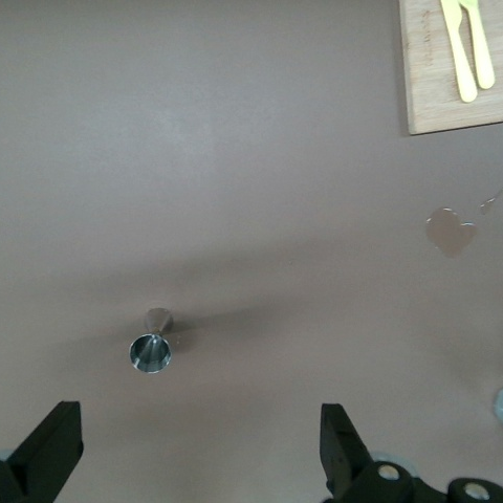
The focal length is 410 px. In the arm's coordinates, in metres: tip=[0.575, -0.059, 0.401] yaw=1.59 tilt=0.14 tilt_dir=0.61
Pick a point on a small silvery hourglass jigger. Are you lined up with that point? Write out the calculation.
Small silvery hourglass jigger: pixel (149, 351)
Spot straight below the gripper: (198, 241)
Offset right in the picture: about -0.065 m
Offset up in the picture: about -0.122 m
Picture right, in the arm's axes = (cos(yaw), sin(yaw)) = (cos(1.59), sin(1.59)) = (-0.019, 1.000)
Picture up, in the arm's axes = (-sin(yaw), cos(yaw)) = (-1.000, -0.019)
Move = offset right * picture right + offset up * picture up = -0.065 * (-0.019, 1.000) + (-0.122) * (-1.000, -0.019) = (0.123, -0.063) m
New position = tip + move = (0.575, -0.059) + (0.123, -0.063) = (0.698, -0.122) m
Distance to move = sqrt(0.123^2 + (-0.063)^2) = 0.138 m
Lined up (within 0.02 m)? 0.138 >= 0.02, so no
